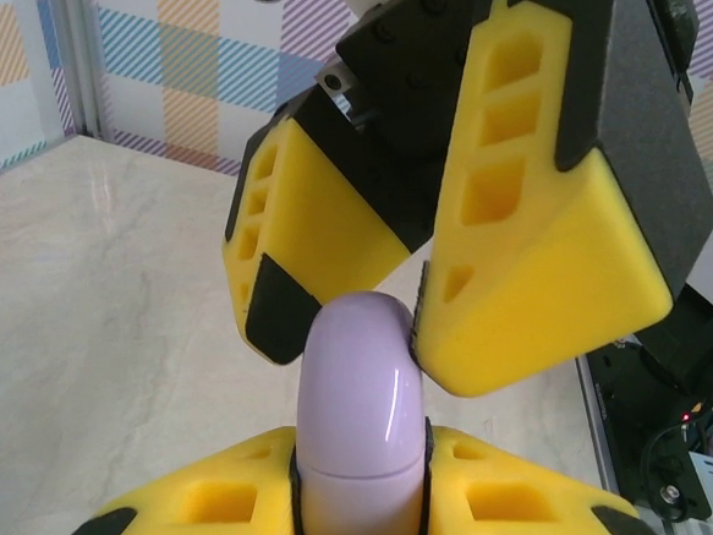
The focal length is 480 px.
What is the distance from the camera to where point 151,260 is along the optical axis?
1.683 ft

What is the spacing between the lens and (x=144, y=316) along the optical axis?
0.45 meters

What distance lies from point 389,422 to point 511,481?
0.02 metres

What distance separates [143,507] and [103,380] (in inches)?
14.74

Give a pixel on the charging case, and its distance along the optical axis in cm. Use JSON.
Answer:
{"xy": [360, 409], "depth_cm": 6.6}

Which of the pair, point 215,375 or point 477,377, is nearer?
point 477,377

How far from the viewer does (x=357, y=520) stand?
6.6 centimetres

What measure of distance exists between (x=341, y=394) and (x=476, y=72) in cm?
5.8

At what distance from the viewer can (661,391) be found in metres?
0.41

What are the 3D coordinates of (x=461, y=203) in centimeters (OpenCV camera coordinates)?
(1.7, -1.0, 7.6)

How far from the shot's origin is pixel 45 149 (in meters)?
0.67

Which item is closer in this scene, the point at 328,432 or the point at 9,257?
the point at 328,432

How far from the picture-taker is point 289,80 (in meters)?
0.68

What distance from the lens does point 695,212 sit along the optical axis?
8.3 centimetres

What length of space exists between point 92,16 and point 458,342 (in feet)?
2.64

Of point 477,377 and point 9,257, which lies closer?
point 477,377

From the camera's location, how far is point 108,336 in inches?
16.54

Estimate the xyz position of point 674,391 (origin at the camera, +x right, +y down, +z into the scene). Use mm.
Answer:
(268, 104, 398)
